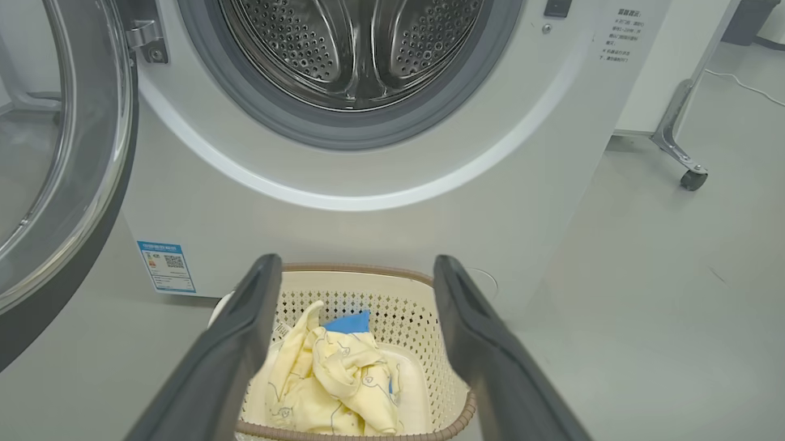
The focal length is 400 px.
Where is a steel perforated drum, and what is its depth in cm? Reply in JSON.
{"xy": [360, 14], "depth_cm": 40.3}
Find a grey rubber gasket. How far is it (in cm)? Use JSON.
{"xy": [356, 132], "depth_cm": 45.4}
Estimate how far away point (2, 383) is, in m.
0.525
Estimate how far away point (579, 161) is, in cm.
43.3
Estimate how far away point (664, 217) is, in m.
0.898
